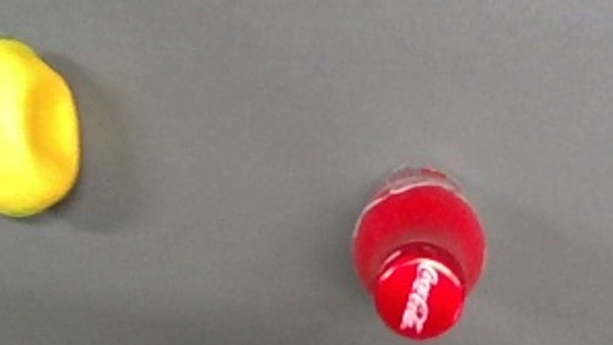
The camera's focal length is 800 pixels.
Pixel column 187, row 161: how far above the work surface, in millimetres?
0
